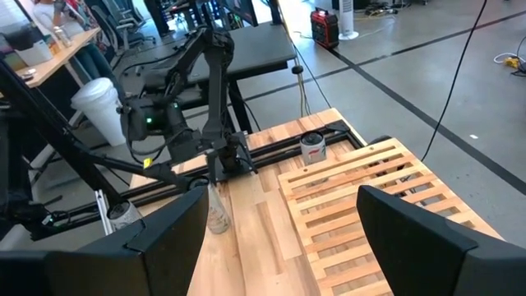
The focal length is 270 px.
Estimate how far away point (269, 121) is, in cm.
250.8
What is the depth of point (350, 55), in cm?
321.5
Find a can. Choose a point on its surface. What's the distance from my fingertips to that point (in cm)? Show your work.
Where the fingertips would meet: pixel (286, 195), depth ≈ 10.9 cm
Can: pixel (313, 146), depth ≈ 60.4 cm
Forward = object depth - fingertip depth = 60.4 - 10.9 = 49.5 cm
Right of the fingertips ≈ 11.1 cm
Down from the fingertips ≈ -2.7 cm
Straight-line distance = √(forward² + right² + down²) = √(49.5² + 11.1² + (-2.7)²) = 50.8 cm
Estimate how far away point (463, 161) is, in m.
1.662
